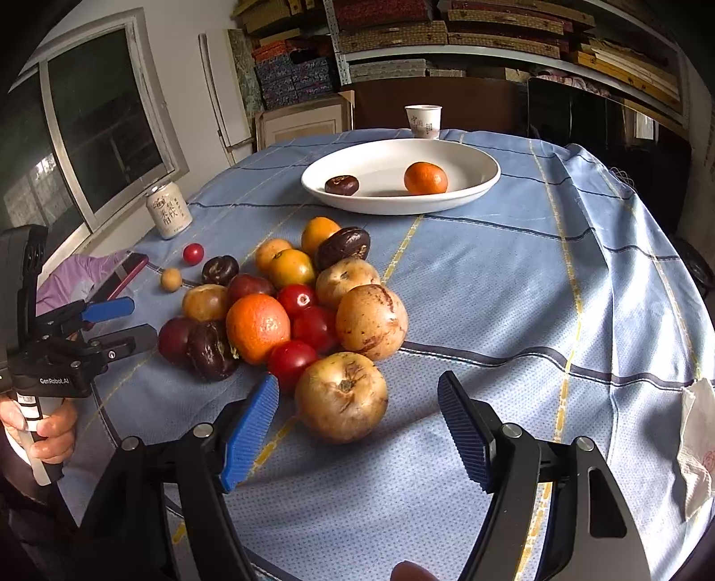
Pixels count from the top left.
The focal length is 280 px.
Q1. Estimate how far from the lens pixel column 389, row 297 is.
A1. 0.156 meters

Q2. Depth-wise, how much farther is pixel column 266, row 129 than pixel column 544, row 507?
A2. 1.269 meters

Q3. How far is it from pixel column 544, row 507 over to pixel column 181, row 133?
A3. 1.724 meters

Q4. Straight-line distance, pixel column 525, row 135 to pixel column 150, row 372?
A4. 1.458 meters

Q5. Tell me how much more distant pixel column 525, row 135 is than pixel column 150, row 372.
A5. 0.738 meters

